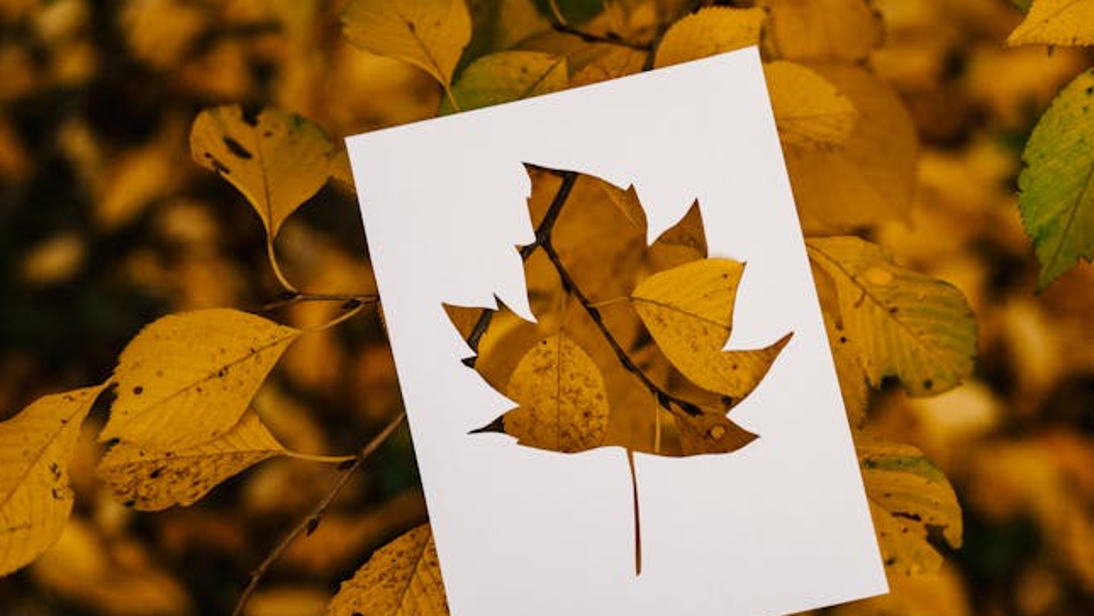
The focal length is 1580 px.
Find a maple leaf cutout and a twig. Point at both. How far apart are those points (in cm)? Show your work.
Maple leaf cutout: at (614, 331), depth ~ 45.0 cm
Twig: at (580, 297), depth ~ 40.6 cm
Gap in the image plane ~ 1.2 cm
Depth gap = 45.0 - 40.6 = 4.4 cm
Distance = sqrt(gap in the image plane**2 + depth gap**2) = sqrt(1.2**2 + 4.4**2) = 4.6 cm
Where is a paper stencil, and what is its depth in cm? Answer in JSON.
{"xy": [613, 365], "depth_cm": 44.2}
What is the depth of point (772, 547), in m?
0.426
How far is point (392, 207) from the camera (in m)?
0.434
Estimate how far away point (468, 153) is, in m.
0.433
